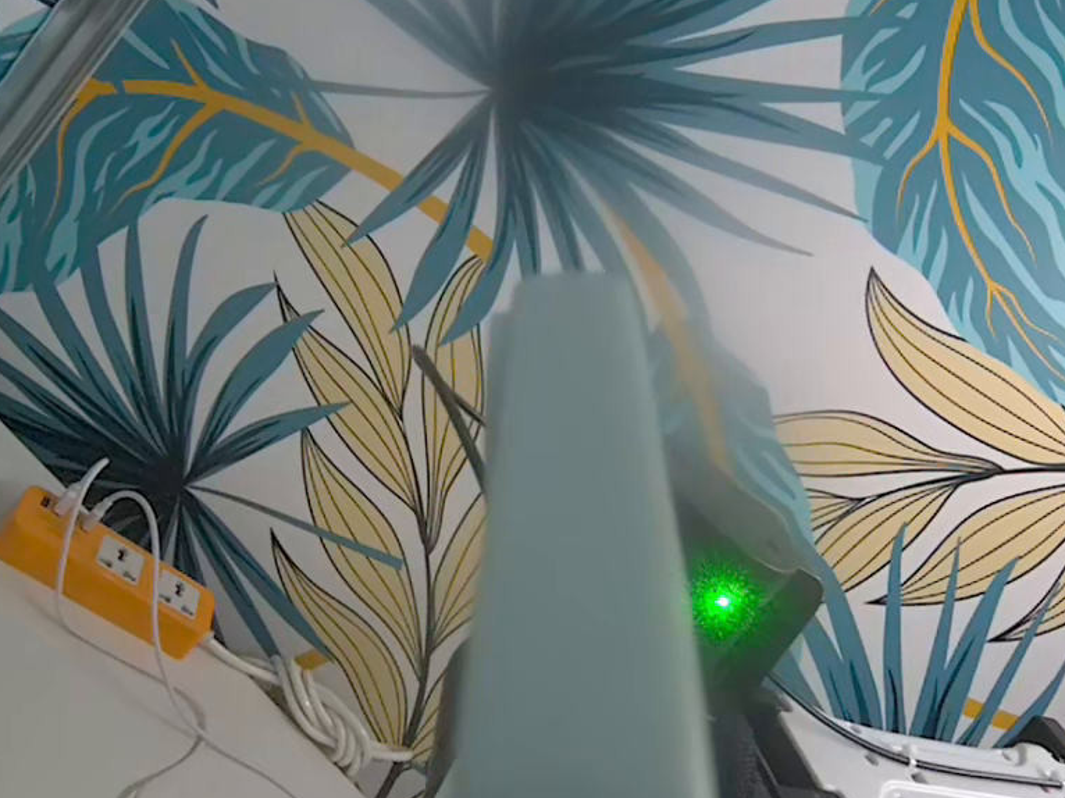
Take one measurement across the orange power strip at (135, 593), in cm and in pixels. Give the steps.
Real span ≈ 15.8 cm
Endpoints: (10, 517), (207, 636)
Span in pixels = √((207 − 10)² + (636 − 517)²) = 230 px
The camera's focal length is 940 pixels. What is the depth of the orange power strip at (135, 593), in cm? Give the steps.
Distance from the camera = focal length × real span ÷ span in pixels = 940 × 15.8 ÷ 230 = 64.6 cm
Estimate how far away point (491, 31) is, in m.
0.705
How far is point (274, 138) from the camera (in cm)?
73.5
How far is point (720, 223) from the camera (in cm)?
71.3
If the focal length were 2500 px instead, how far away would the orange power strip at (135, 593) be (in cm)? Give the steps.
Distance from the camera = focal length × real span ÷ span in pixels = 2500 × 15.8 ÷ 230 = 171.7 cm
